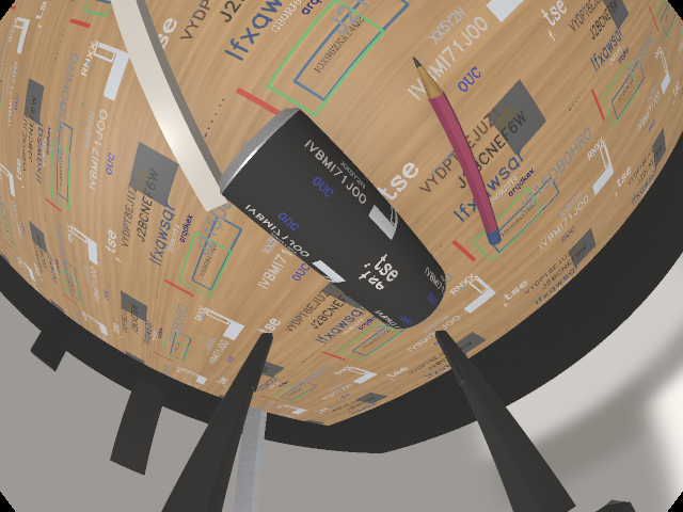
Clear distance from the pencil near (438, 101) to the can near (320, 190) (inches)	1.7
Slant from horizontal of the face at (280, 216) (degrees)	11
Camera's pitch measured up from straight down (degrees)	37
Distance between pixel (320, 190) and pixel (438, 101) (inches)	3.1
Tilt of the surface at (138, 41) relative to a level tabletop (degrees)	0
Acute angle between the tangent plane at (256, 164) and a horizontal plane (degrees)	11
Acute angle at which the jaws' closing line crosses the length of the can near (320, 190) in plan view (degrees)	48
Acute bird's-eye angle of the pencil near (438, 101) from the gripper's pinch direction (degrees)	55
